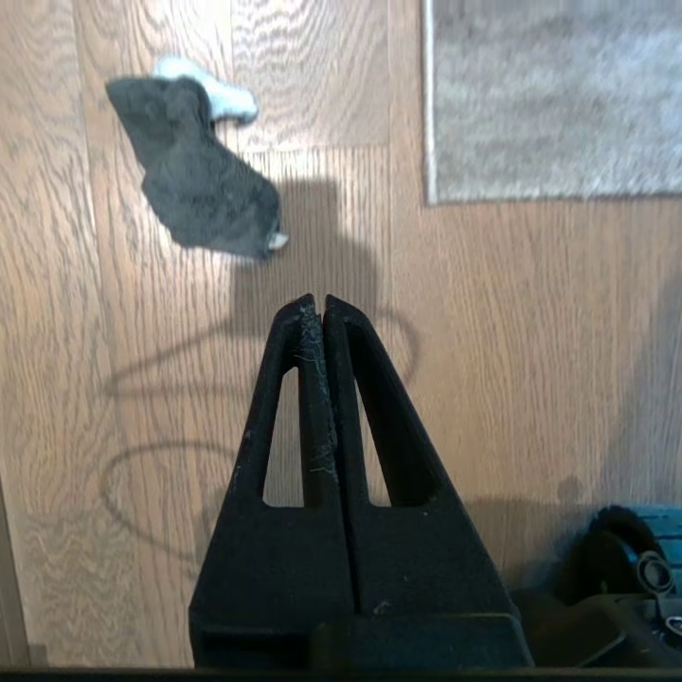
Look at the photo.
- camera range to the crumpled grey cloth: 450 millimeters
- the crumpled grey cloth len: 171 millimeters
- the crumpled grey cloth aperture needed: 69 millimeters
